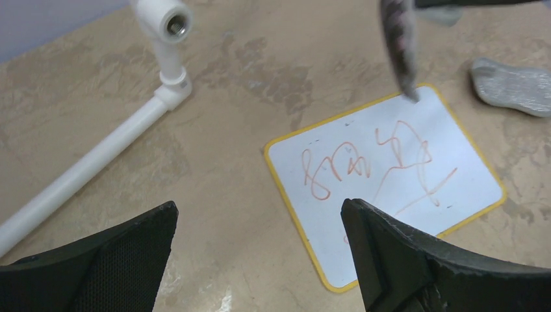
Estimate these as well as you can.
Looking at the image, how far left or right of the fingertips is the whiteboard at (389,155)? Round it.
17 centimetres to the right
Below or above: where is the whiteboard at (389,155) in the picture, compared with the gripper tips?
above
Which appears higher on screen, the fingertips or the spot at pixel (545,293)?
the fingertips
